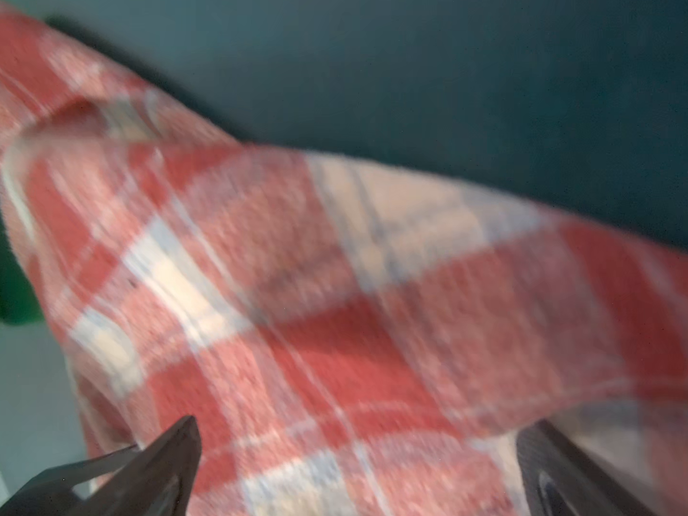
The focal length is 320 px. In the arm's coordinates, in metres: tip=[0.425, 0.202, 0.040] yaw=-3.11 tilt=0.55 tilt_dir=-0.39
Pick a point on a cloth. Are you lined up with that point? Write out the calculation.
Cloth: at (368, 312)
Where the gripper would land: (379, 391)
Error right in the picture ≈ -0.004 m
Error up in the picture ≈ 0.027 m
Picture right, in the arm's axes = (cos(yaw), sin(yaw)) = (cos(-3.11), sin(-3.11)) = (-1.000, -0.032)
Picture up, in the arm's axes = (-sin(yaw), cos(yaw)) = (0.032, -1.000)
Move = error right * picture right + error up * picture up = -0.004 * (-1.000, -0.032) + 0.027 * (0.032, -1.000) = (0.005, -0.027) m
Target = tip + move = (0.425, 0.202) + (0.005, -0.027) = (0.430, 0.175) m
Distance to move = sqrt(0.005^2 + (-0.027)^2) = 0.027 m
Lined up (within 0.02 m)? 0.027 >= 0.02, so no
